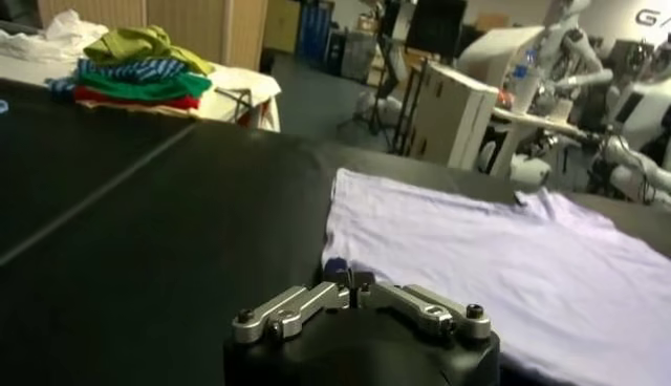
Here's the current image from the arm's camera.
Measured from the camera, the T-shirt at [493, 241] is 0.491 m away.
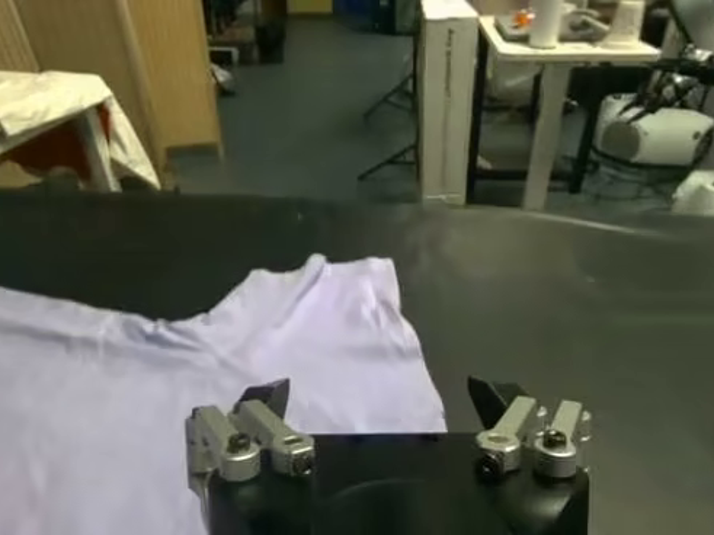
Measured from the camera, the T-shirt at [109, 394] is 0.318 m away.
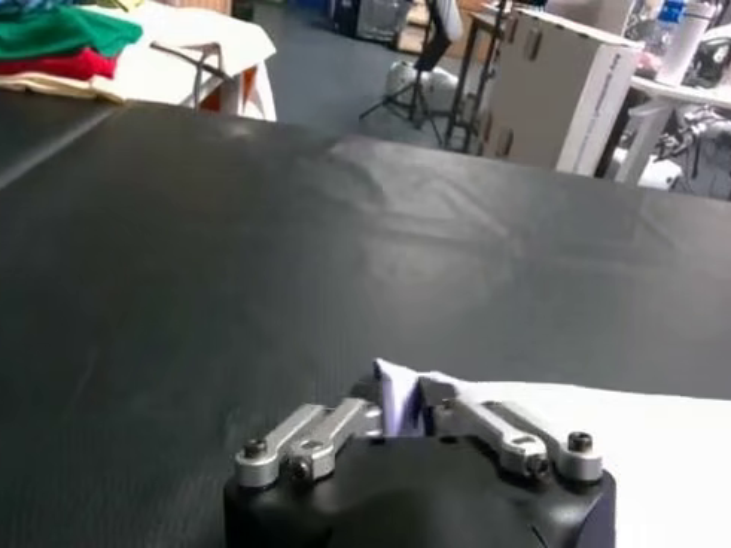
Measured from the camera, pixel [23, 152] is 0.367 m away.
